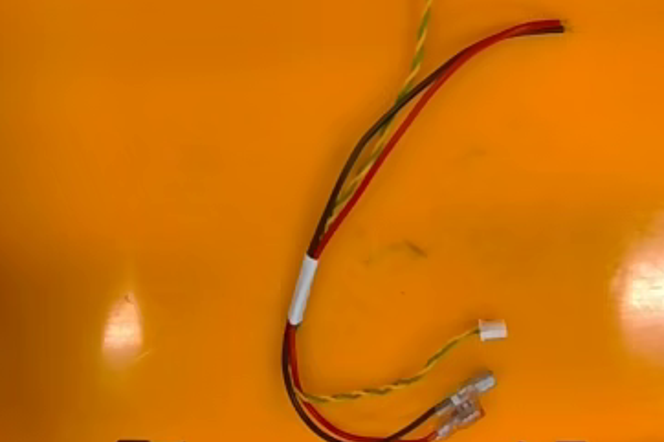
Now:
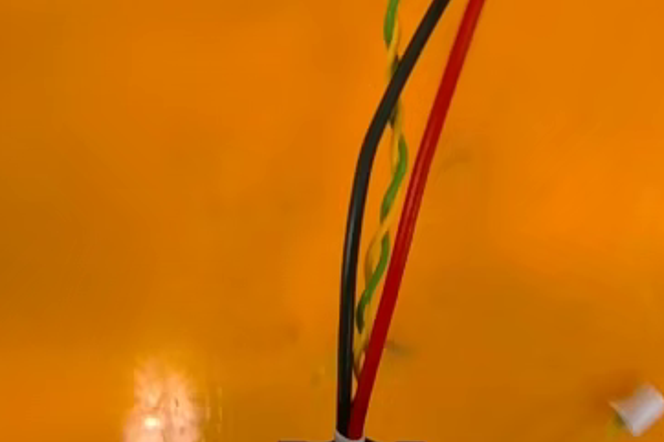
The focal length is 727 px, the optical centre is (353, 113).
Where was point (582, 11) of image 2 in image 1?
[567, 87]
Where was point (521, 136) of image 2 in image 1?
[519, 147]
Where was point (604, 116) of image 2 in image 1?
[566, 144]
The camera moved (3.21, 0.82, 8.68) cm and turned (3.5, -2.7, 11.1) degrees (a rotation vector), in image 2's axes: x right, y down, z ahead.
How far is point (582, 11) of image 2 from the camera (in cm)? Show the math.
In image 1: (567, 87)
Lens distortion: small
With the camera's turn undone = (567, 87) rotated by (-3.5, 2.7, -11.1) degrees = (599, 87)
Shift in y = 87 - 11 = 76 px
Pixels from centre = 87 - 113 = -26 px
Depth = (focal length * move down - pixels from centre * move ahead) / shift = (727 * 0.82 - (-26) * 8.68) / 76 = (596.14 - (-225.68)) / 76 = 821.82 / 76 = 10.8 cm
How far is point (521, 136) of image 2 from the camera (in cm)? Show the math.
In image 1: (519, 147)
Lens distortion: small
With the camera's turn undone = (519, 147) rotated by (-3.5, 2.7, -11.1) degrees = (564, 156)
Shift in x = 564 - 521 = 43 px
Pixels from centre = 564 - 353 = 211 px
Depth = (focal length * move right - pixels from centre * move ahead) / shift = (727 * 3.21 - 211 * 8.68) / 43 = (2333.67 - 1831.48) / 43 = 502.19 / 43 = 11.7 cm
